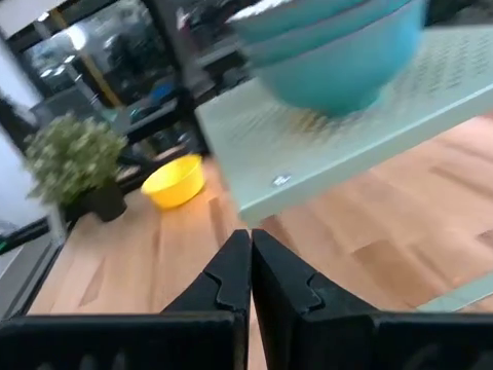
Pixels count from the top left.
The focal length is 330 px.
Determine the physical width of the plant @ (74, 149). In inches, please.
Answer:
Something like 6.4 inches.
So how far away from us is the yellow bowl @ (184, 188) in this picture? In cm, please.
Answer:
I'd say 58.5 centimeters.
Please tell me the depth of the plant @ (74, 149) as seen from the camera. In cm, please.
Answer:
Looks like 58.4 centimeters.
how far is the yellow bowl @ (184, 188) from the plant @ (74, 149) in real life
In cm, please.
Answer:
Around 20.6 centimeters.
